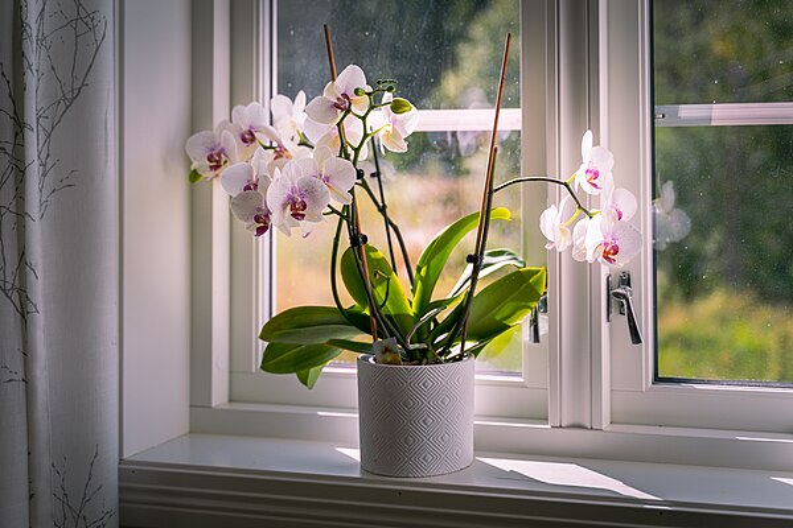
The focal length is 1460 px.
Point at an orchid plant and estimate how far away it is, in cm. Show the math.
Pixel: (333, 188)
Endpoints: (194, 168), (623, 263)
Size in pixels = √((623 - 194)² + (263 - 168)²) = 439 px
True size ≈ 51.9 cm
Depth = focal length · true size / size in pixels = 1460 · 51.9 / 439 = 172.6 cm
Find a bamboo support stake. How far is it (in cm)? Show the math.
Pixel: (487, 197)
Endpoints: (460, 353), (510, 33)
Size in pixels = √((510 - 460)² + (353 - 33)²) = 324 px
True size ≈ 37.6 cm
Depth = focal length · true size / size in pixels = 1460 · 37.6 / 324 = 169.4 cm
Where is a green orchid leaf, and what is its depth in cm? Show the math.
Pixel: (442, 256)
Endpoints: (413, 306), (498, 207)
Size in pixels = √((498 - 413)² + (306 - 207)²) = 130 px
True size ≈ 15.8 cm
Depth = focal length · true size / size in pixels = 1460 · 15.8 / 130 = 177.4 cm
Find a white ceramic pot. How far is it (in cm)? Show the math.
Pixel: (415, 417)
Endpoints: (358, 412), (472, 423)
Size in pixels = √((472 - 358)² + (423 - 412)²) = 115 px
True size ≈ 13.2 cm
Depth = focal length · true size / size in pixels = 1460 · 13.2 / 115 = 167.6 cm
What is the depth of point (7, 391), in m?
1.629
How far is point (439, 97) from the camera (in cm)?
189.6
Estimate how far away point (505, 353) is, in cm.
188.4
